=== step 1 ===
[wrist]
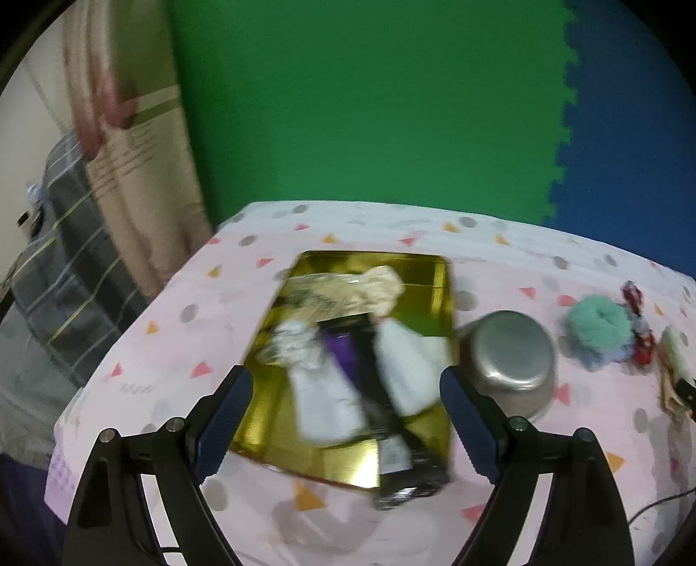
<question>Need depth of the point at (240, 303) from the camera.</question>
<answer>336 millimetres</answer>
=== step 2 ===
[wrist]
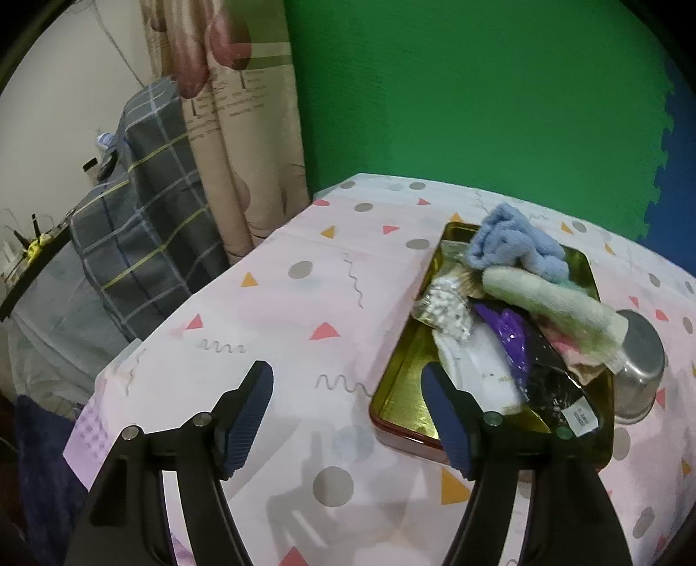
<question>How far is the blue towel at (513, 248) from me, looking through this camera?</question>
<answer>175 millimetres</answer>
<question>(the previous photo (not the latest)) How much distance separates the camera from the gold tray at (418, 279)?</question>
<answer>311 millimetres</answer>
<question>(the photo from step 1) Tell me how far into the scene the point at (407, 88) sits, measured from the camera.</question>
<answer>326 millimetres</answer>
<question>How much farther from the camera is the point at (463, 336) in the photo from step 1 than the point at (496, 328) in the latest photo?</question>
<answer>55 millimetres</answer>
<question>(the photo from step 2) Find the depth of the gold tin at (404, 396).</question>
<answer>199 millimetres</answer>
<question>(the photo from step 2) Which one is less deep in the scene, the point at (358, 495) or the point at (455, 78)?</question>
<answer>the point at (358, 495)</answer>
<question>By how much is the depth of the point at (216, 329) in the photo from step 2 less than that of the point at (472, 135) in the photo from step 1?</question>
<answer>60 millimetres</answer>
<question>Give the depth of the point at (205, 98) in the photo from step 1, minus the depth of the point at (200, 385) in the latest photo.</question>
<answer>190 millimetres</answer>
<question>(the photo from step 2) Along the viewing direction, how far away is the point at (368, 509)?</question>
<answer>141 millimetres</answer>
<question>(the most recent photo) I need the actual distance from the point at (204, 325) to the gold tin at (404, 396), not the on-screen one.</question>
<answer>241 millimetres</answer>
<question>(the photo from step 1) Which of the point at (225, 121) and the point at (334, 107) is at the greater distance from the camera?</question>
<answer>the point at (225, 121)</answer>
